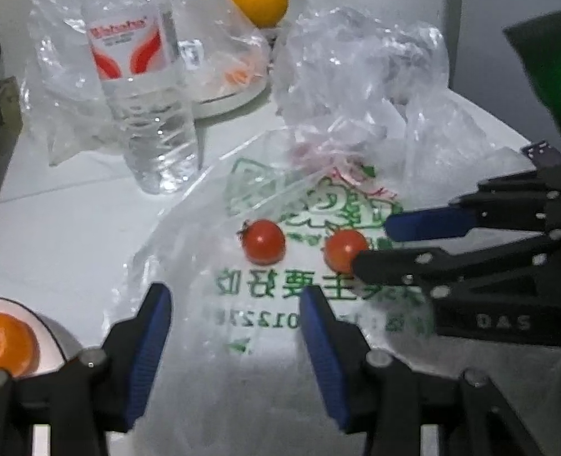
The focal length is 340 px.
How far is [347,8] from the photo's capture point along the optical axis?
228mm

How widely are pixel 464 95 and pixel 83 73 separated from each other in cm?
63.8

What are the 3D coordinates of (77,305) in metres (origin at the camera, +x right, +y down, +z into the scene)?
(-0.137, 0.056, 0.199)

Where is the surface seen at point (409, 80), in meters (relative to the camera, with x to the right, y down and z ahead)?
(0.111, -0.119, 0.250)

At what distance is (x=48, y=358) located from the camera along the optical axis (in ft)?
0.489

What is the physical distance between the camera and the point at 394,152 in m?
0.246

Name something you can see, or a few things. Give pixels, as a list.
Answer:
- water bottle [140,71]

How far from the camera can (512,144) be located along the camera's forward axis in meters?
0.330

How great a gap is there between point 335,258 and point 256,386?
0.300ft

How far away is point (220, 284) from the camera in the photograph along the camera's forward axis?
0.211 metres

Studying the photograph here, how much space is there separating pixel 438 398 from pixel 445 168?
24.4 cm

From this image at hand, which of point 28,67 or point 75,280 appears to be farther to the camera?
point 28,67

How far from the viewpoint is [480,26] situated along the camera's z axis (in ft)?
1.456

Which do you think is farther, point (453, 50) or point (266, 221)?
point (453, 50)

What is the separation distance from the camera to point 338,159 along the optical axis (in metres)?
0.238

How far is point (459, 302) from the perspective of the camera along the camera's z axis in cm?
10.4

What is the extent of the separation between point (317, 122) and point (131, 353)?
0.210 m

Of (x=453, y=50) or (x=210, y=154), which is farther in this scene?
(x=453, y=50)
